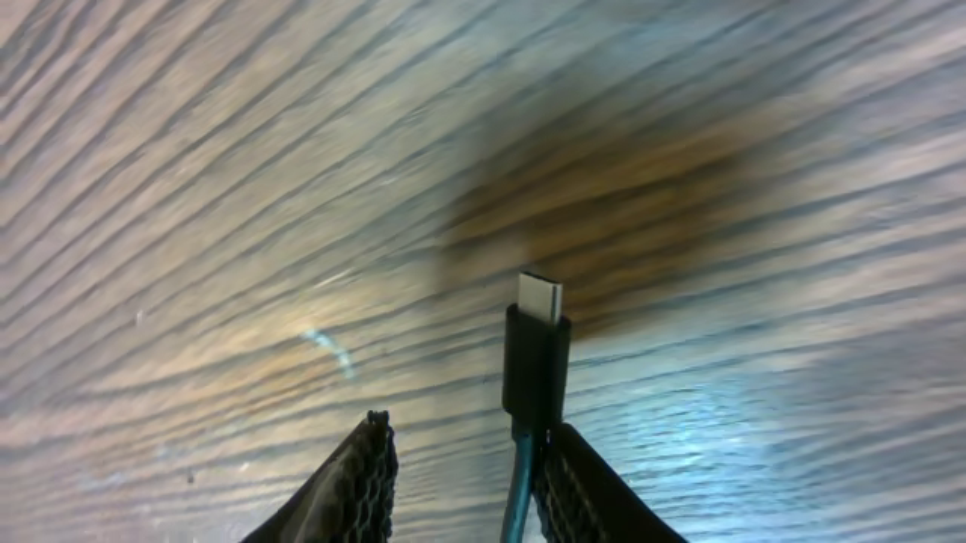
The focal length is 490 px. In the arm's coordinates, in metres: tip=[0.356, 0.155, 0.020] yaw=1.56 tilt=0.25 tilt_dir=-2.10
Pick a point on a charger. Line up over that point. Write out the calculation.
Charger: pixel (538, 355)
Where the gripper would land: (497, 392)
Offset right in the image ≈ 0.010 m
Offset up in the image ≈ 0.015 m
Image right, in the arm's axes = (cos(yaw), sin(yaw)) = (cos(1.56), sin(1.56)) = (0.011, 1.000)
Image up, in the arm's axes = (-sin(yaw), cos(yaw)) = (-1.000, 0.011)
Move = offset right × image right + offset up × image up = 0.010 × (0.011, 1.000) + 0.015 × (-1.000, 0.011) = (-0.015, 0.010) m
Target = tip + move = (0.356, 0.155) + (-0.015, 0.010) = (0.341, 0.165) m
Length of the move = √((-0.015)² + 0.010²) = 0.018 m
Lined up before the move (within 0.02 m)? 0.018 < 0.02, so yes
